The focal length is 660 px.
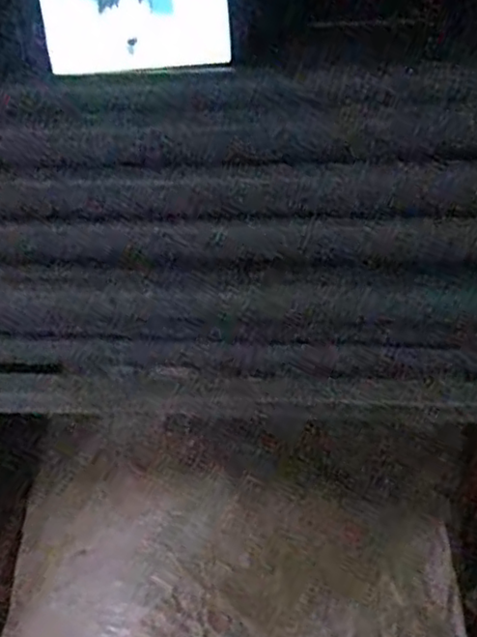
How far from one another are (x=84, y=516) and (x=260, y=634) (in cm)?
23.4

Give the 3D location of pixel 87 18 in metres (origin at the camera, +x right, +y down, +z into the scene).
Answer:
(-0.103, -0.203, 0.467)

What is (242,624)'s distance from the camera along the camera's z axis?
1.704 ft

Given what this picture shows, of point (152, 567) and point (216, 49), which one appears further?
point (152, 567)

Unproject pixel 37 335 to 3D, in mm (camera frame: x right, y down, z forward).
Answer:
(-168, 15, 551)

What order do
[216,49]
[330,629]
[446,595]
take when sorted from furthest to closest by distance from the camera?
[446,595]
[330,629]
[216,49]

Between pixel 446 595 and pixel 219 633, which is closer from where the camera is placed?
pixel 219 633

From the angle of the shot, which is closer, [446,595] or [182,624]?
[182,624]

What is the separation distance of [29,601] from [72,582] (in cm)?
8.2

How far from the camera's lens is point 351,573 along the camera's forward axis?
23.46 inches

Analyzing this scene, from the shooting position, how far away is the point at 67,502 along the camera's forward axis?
704 millimetres

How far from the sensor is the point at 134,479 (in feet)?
2.122

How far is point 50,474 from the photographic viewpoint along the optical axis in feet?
2.517

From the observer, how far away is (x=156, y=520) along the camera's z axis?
23.36 inches

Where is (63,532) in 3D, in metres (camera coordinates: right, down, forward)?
(-0.182, 0.222, 0.673)

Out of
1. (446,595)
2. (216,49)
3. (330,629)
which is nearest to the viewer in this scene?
(216,49)

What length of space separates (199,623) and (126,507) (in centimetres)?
14.7

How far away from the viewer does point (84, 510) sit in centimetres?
67.0

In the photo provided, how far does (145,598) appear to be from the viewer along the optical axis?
0.529 meters

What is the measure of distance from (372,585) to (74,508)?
31.5 cm

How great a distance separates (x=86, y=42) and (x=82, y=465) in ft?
1.428

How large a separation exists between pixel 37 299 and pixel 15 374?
0.067 metres

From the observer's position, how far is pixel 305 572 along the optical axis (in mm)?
580
